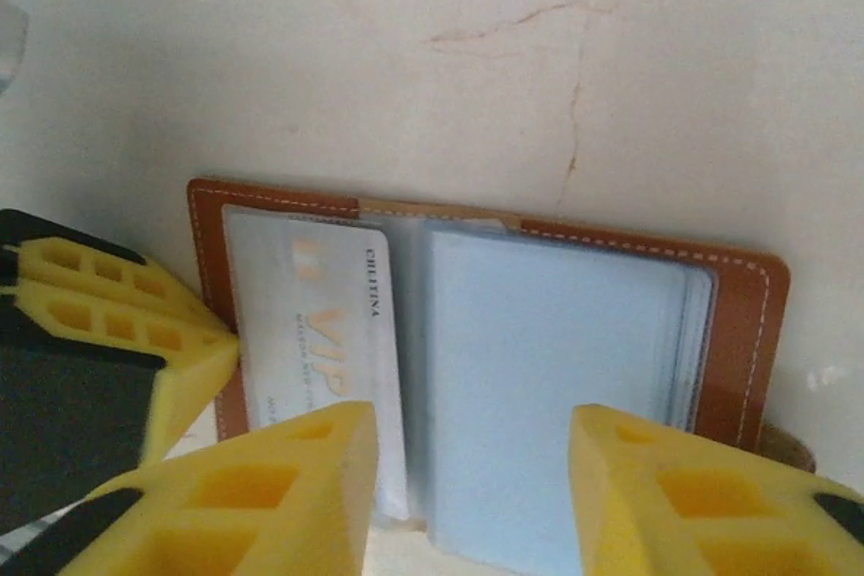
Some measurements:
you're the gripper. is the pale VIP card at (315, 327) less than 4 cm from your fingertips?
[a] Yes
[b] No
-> [b]
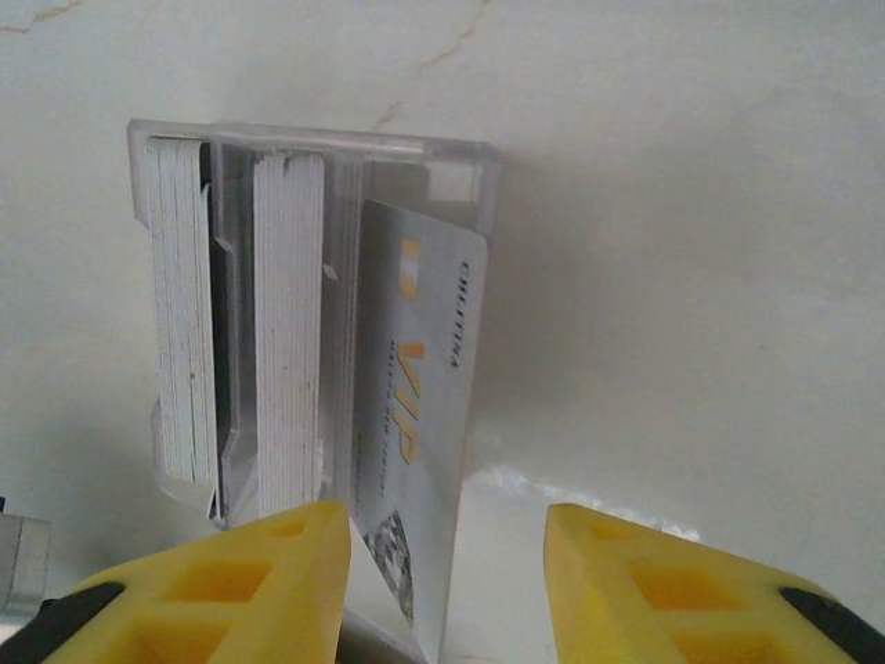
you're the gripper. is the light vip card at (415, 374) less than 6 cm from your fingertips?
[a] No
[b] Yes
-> [b]
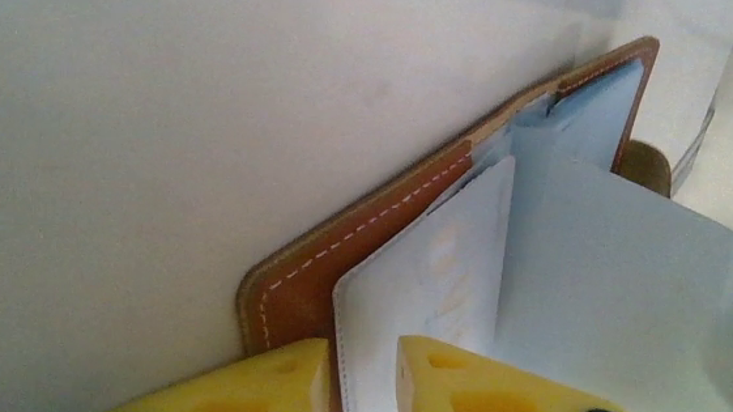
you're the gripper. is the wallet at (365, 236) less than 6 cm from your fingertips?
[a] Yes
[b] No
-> [a]
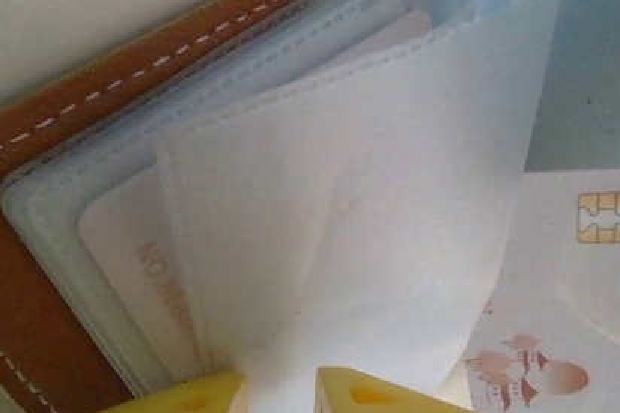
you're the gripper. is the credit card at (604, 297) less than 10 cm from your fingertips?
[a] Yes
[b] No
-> [a]
